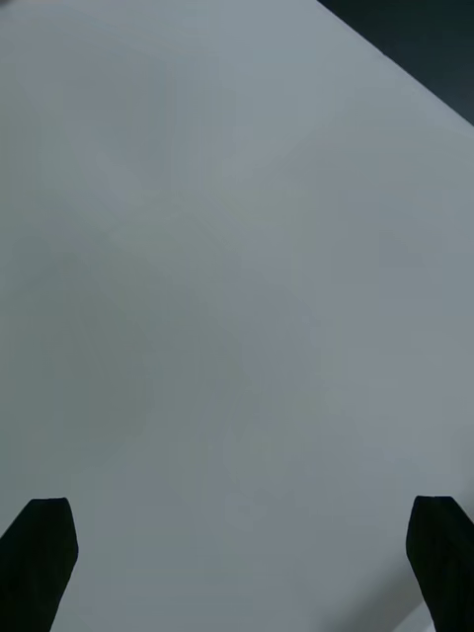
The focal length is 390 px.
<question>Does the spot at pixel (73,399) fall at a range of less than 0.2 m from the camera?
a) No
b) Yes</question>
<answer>a</answer>
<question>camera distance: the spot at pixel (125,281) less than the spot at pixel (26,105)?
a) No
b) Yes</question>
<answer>b</answer>
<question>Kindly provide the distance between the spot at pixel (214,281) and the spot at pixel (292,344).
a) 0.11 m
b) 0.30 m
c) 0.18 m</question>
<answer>a</answer>
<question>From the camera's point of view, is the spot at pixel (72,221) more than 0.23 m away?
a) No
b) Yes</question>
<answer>b</answer>
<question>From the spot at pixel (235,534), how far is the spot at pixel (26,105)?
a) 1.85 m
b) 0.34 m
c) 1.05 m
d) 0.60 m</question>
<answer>d</answer>
